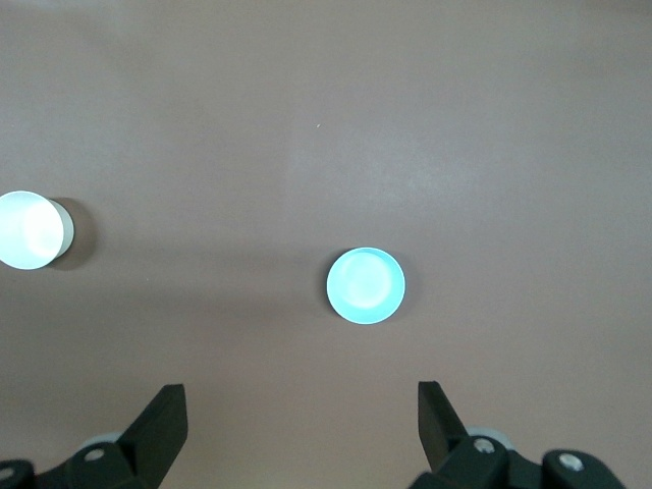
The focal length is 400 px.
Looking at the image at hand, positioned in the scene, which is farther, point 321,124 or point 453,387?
point 453,387

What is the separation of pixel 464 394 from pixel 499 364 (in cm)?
7.8

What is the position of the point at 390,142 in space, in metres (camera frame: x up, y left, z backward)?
(0.163, -0.098, -0.619)

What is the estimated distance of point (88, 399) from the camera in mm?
671

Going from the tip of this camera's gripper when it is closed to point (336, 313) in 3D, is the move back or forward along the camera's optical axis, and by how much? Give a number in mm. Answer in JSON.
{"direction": "forward", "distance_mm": 485}

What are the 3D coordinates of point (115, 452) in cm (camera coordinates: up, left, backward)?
(-5.6, 5.8, -10.5)

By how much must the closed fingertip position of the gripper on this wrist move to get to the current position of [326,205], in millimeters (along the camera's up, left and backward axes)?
(125, -7, -467)

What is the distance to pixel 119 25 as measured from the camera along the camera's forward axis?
0.607 m

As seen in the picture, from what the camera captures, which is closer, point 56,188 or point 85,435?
point 56,188

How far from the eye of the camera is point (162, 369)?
0.663 meters

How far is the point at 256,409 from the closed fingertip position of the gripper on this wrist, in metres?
0.560

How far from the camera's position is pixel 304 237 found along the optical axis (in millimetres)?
637

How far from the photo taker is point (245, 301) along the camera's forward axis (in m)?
0.649

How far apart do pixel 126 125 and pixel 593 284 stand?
795mm

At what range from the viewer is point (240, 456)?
677mm

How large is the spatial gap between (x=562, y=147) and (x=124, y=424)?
2.818 feet

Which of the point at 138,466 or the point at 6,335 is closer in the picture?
the point at 138,466

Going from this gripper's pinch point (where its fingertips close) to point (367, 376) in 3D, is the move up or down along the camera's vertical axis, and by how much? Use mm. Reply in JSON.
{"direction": "down", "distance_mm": 158}

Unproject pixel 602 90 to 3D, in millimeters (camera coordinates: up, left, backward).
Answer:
(242, -425, -606)

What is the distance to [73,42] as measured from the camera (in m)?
0.611

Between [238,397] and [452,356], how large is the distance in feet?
1.202

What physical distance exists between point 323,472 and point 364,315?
294 mm

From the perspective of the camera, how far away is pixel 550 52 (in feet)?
1.973

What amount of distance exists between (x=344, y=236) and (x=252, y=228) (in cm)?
15.0

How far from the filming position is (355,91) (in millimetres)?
612

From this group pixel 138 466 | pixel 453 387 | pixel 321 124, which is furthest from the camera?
pixel 453 387

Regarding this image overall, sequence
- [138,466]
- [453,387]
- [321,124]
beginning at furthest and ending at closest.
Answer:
[453,387], [321,124], [138,466]
